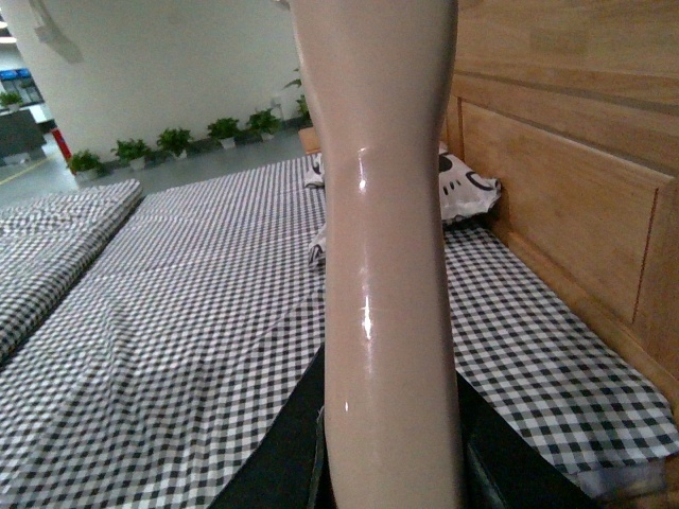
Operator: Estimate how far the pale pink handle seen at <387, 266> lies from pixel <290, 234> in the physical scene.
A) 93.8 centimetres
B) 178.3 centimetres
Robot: A
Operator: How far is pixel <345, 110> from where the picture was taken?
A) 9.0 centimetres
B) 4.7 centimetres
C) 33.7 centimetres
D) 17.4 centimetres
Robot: A
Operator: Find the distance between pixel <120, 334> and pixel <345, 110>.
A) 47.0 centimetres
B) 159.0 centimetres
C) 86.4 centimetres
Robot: C
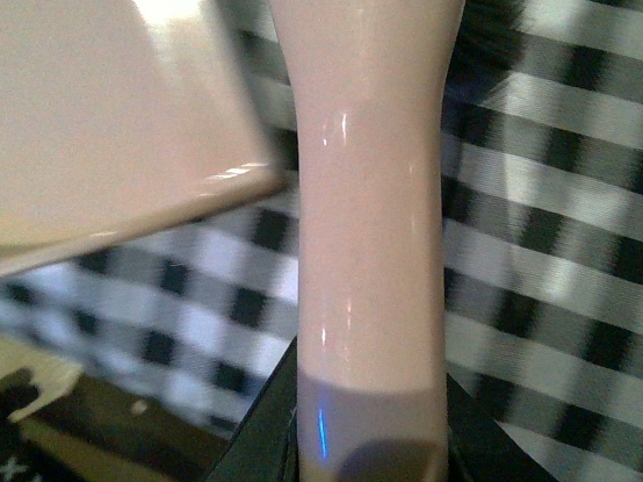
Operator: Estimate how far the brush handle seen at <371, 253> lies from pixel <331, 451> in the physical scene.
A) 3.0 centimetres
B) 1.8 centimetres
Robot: A
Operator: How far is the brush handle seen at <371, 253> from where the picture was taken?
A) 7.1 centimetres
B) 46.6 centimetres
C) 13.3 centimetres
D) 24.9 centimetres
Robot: A
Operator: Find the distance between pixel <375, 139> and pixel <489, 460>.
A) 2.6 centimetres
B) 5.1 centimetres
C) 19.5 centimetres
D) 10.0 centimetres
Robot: B
